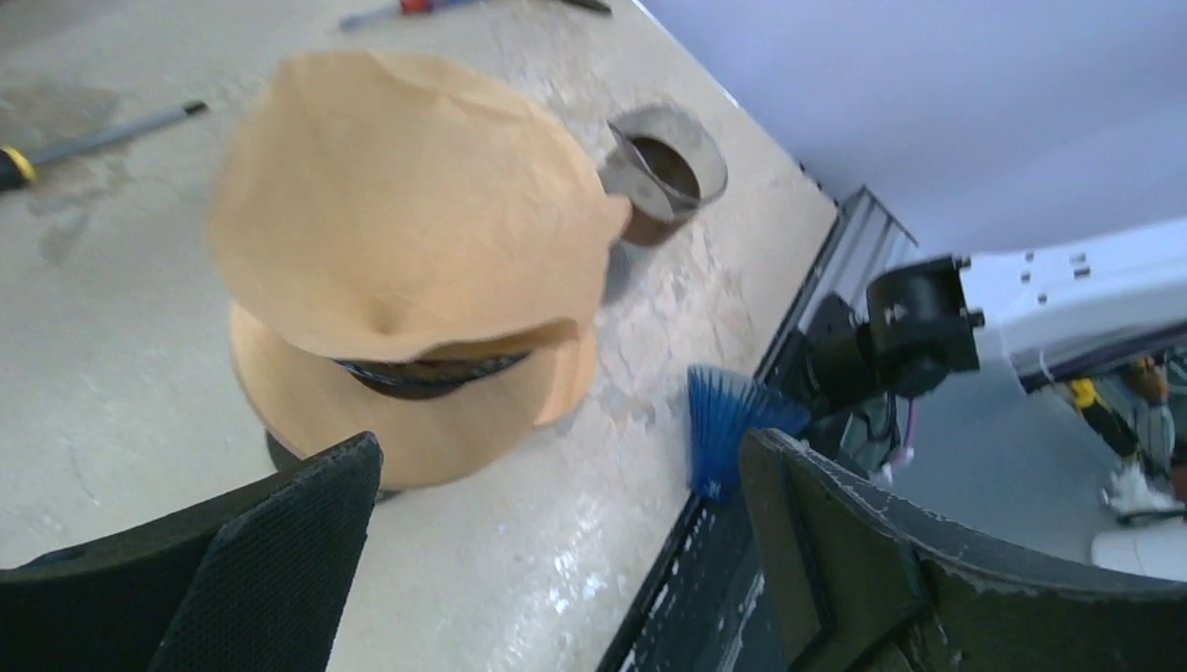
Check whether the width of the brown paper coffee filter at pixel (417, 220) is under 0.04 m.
Nope.
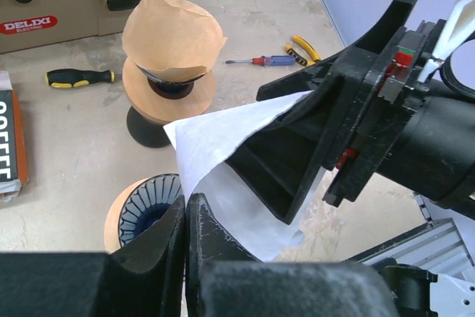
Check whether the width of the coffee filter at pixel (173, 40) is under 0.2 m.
Yep.
